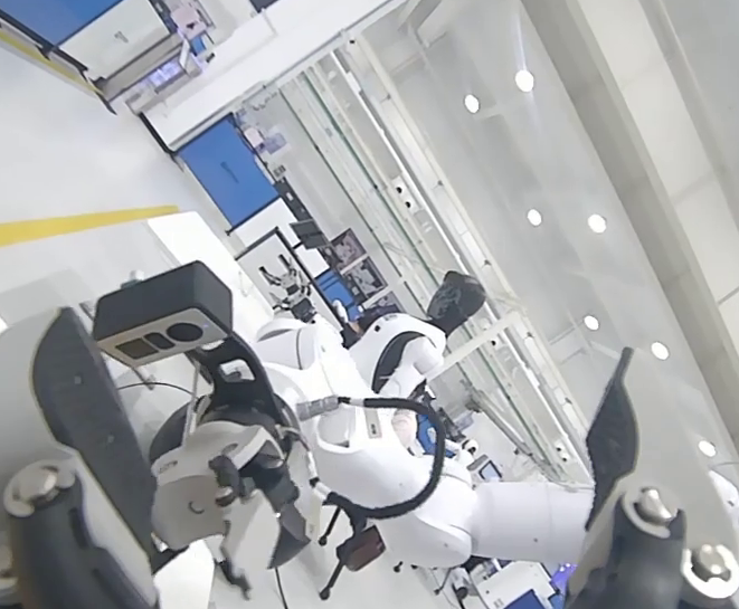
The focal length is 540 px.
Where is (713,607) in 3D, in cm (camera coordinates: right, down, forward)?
(5.0, 4.4, 7.5)

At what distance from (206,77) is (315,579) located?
4868 millimetres

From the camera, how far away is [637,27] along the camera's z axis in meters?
4.406

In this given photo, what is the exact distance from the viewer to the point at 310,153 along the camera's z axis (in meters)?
6.842

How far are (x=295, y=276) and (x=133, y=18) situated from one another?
10.854 feet

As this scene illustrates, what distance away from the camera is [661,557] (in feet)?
0.240

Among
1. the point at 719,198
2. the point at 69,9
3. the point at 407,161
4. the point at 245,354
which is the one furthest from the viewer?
the point at 407,161

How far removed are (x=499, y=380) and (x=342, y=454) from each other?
20.641 feet

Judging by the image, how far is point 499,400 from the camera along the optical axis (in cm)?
645.8

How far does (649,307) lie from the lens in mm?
5962

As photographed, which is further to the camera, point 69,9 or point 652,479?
point 69,9

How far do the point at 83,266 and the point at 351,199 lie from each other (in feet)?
14.947

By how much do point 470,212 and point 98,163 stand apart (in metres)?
4.378

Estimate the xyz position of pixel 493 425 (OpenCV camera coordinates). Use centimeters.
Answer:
(146.9, 143.0, 630.6)

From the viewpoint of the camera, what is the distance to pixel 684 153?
184.45 inches

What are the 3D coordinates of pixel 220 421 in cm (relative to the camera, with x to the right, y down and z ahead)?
(-9.0, 7.1, 31.9)

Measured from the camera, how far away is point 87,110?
4516 millimetres

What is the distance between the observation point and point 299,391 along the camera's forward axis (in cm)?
37.0

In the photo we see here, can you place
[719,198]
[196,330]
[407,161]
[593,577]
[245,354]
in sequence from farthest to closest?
[407,161]
[719,198]
[245,354]
[196,330]
[593,577]

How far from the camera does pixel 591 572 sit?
0.243ft

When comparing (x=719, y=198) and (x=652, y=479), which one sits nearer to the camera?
(x=652, y=479)

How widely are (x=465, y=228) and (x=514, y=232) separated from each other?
0.613 meters

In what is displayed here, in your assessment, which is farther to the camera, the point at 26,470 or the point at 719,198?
the point at 719,198
